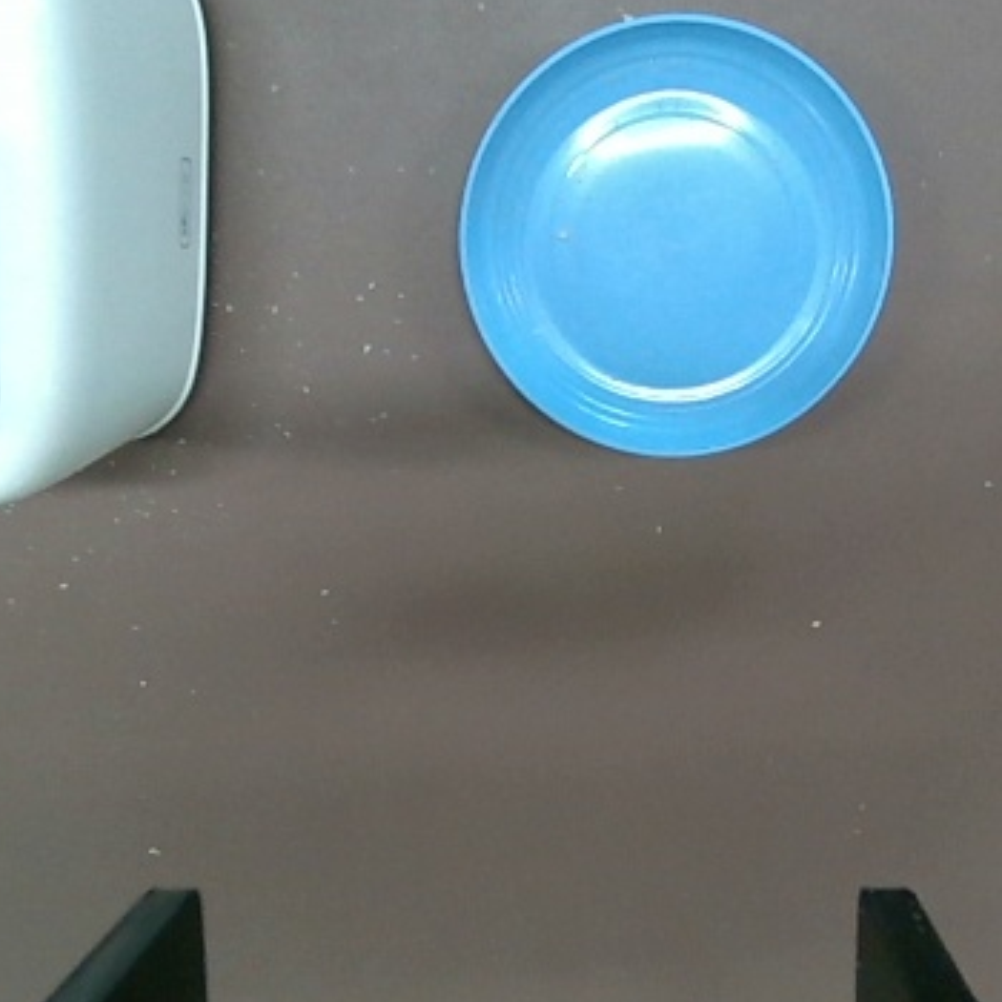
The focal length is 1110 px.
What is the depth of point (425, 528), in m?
0.562
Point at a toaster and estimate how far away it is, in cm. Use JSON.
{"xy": [7, 35], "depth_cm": 34.4}
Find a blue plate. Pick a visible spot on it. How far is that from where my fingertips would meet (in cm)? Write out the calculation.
Where the fingertips would meet: at (535, 913), depth ≈ 16.4 cm
Blue plate: at (674, 207), depth ≈ 51.8 cm
Ahead = object depth - fingertip depth = 51.8 - 16.4 = 35.4 cm
Right of the fingertips ≈ 4.2 cm
Down from the fingertips ≈ -19.6 cm
Total distance = √(ahead² + right² + down²) = √(35.4² + 4.2² + (-19.6)²) = 40.7 cm
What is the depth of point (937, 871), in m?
0.634
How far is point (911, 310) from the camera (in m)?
0.545
